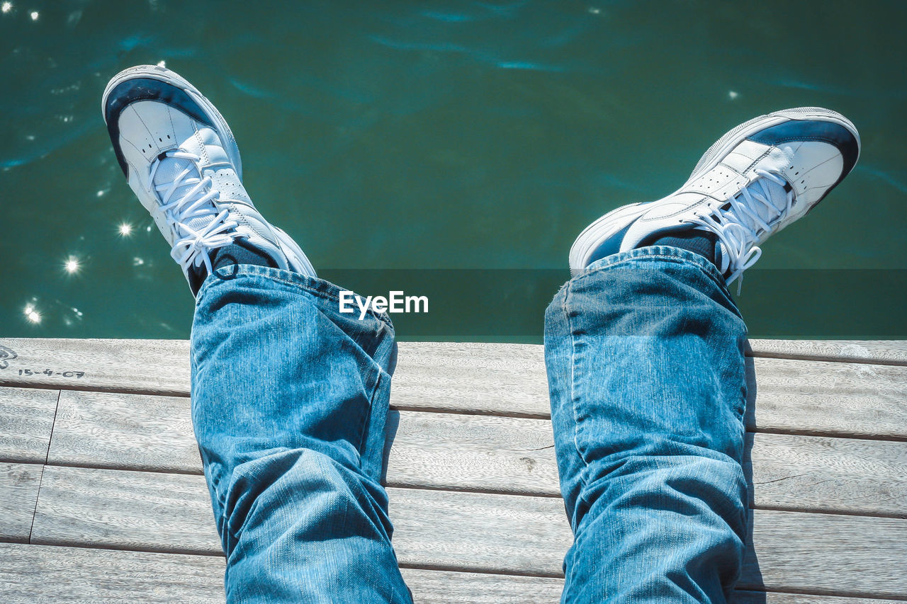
Need the closer of the surface at (x=515, y=93) and the white sneaker at (x=738, y=189) to the camera. Answer: the white sneaker at (x=738, y=189)
What's the depth to the surface at (x=539, y=449)? Answer: around 67.9 cm
Which is farther from the spot the photo was taken from, the surface at (x=210, y=146) or the surface at (x=64, y=311)? Answer: the surface at (x=64, y=311)
